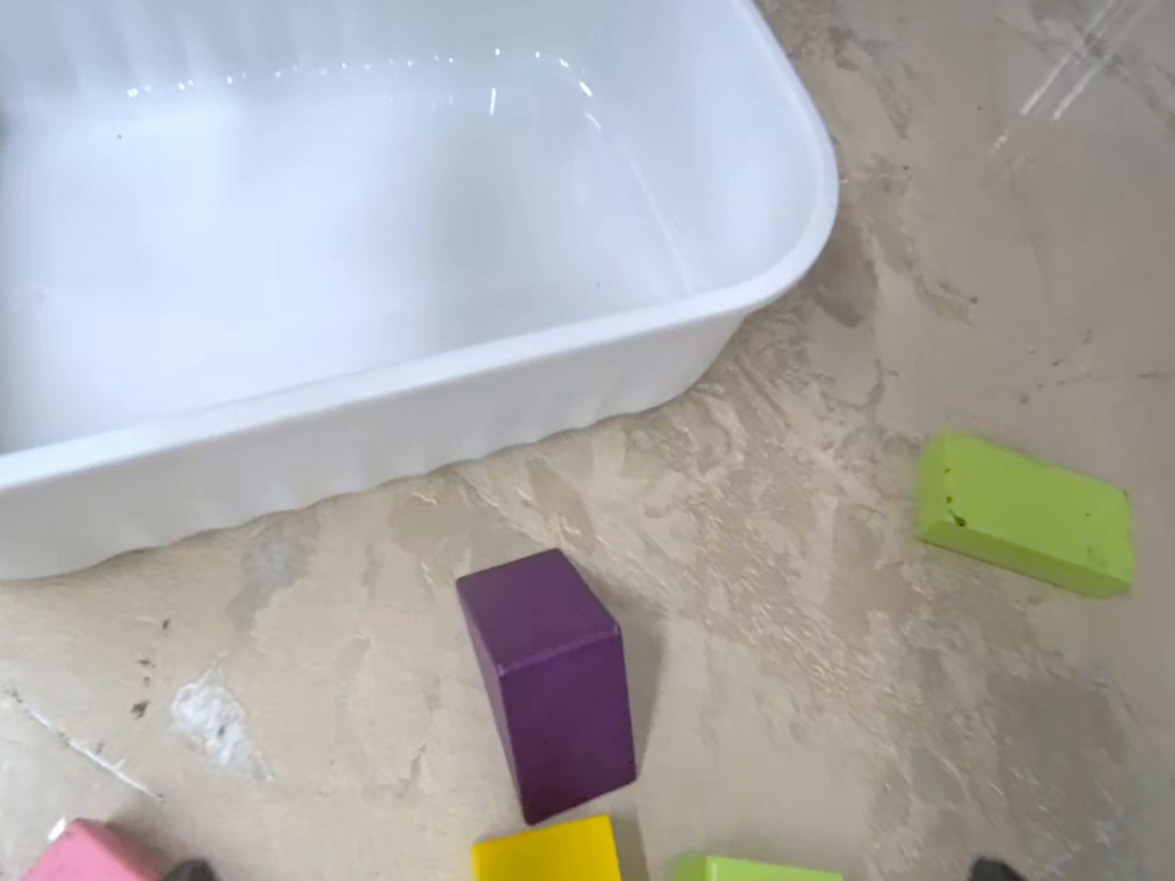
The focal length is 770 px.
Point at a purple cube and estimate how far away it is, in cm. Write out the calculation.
Position in the image: (539, 620)
Edges: (491, 701), (623, 662)
Size in pixels = √((623 - 491)² + (701 - 662)²) = 138 px
Physical size ≈ 3.0 cm
Distance from the camera = focal length · physical size / size in pixels = 770 · 3.0 / 138 = 16.7 cm
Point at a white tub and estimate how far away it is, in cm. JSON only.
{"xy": [121, 184], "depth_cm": 22.5}
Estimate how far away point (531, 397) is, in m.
0.18
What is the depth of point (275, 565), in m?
0.19
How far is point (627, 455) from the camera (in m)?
0.22
